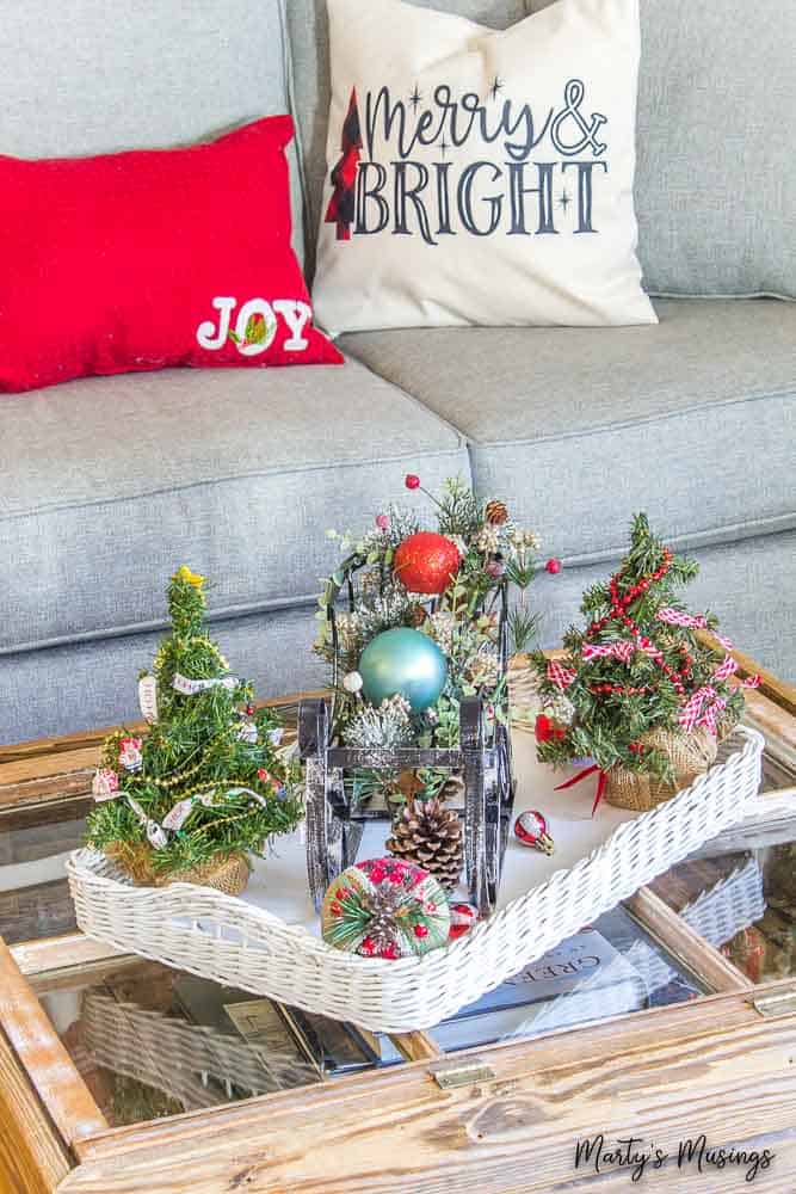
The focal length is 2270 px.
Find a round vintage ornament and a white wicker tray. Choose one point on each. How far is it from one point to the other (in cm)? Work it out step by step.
Round vintage ornament: at (386, 910), depth: about 173.8 cm
White wicker tray: at (439, 976), depth: about 172.2 cm
Offset in the image plane: about 6.3 cm
Depth offset = 173.8 - 172.2 = 1.6 cm
Straight-line distance = sqrt(offset in the image plane^2 + depth offset^2) = sqrt(6.3^2 + 1.6^2) = 6.5 cm
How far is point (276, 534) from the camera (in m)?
2.56
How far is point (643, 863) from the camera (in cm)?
188.5
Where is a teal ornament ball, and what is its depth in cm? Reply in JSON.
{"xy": [403, 668], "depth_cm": 184.6}
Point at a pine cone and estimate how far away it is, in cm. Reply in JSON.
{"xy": [430, 839], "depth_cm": 183.4}
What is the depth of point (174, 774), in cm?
184.1
